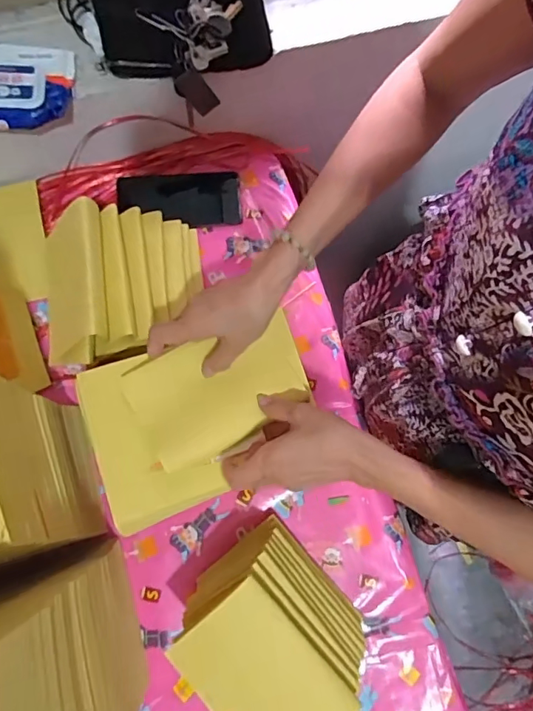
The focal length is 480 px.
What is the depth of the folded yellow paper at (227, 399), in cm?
49.4
